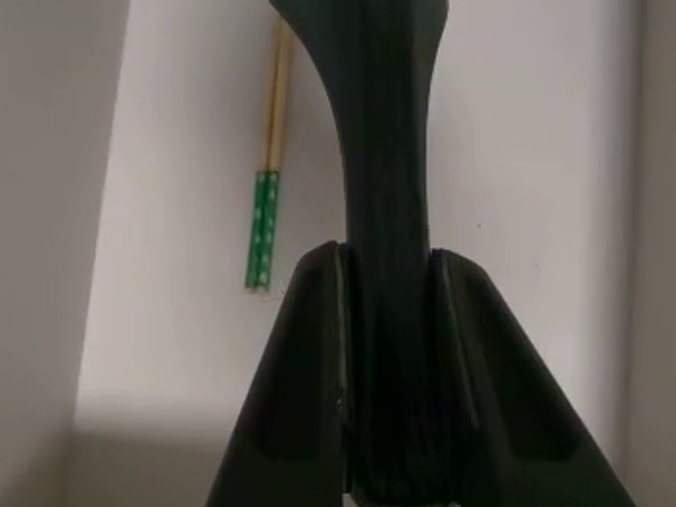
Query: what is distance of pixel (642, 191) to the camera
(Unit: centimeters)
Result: It's about 36.2 centimeters away.
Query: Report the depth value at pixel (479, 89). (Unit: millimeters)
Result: Around 397 millimeters.
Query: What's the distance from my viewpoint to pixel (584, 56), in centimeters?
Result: Somewhere near 39.5 centimeters.
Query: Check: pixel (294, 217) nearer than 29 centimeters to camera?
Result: No
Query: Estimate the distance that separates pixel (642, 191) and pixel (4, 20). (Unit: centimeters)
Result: Close to 34.1 centimeters.
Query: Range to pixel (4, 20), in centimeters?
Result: Roughly 28.6 centimeters from the viewpoint.
